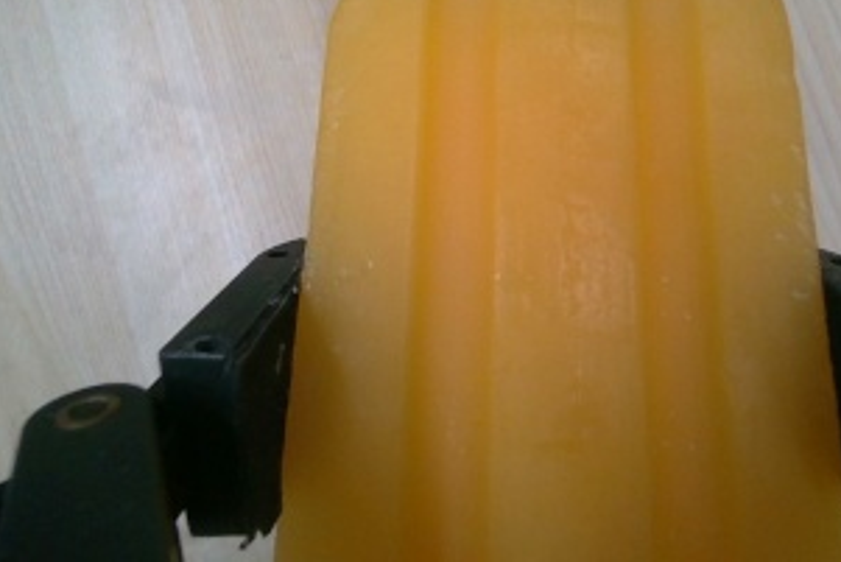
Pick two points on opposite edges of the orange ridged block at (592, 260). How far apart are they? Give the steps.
Real size ≈ 6.5 cm
Edge pixels: (305, 260), (817, 260)
Size in the image = 817 − 305 = 512 px
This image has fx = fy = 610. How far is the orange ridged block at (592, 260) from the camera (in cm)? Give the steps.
Distance from the camera = focal length × real size ÷ size in the image = 610 × 6.5 ÷ 512 = 7.7 cm
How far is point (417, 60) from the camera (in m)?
0.082
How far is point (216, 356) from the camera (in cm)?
6.2
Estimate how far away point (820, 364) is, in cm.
7.5
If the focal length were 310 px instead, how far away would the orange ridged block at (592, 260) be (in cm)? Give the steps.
Distance from the camera = focal length × real size ÷ size in the image = 310 × 6.5 ÷ 512 = 3.9 cm
